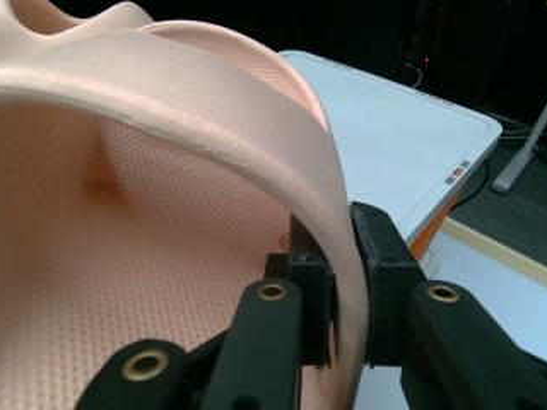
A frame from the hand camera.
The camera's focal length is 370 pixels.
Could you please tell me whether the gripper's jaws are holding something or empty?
Holding something

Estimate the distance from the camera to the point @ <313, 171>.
Approx. 7.9 centimetres

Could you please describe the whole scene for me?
In the foreground, a black gripper with brass-coloured fittings clasps the rim of a peach-pink item whose inside has a dotted texture. Behind it is a white, flat panel with rounded corners, and a pale surface can be seen lower down on the right. The background is dark, with a patch of grey floor, some cables and a light-coloured stand leg at the right.

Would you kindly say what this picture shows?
A black robotic gripper is pinching the curved edge of a pale pink item with a dotted inner texture, with a white panel behind it.

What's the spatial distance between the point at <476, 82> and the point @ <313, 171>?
Approx. 166.1 centimetres

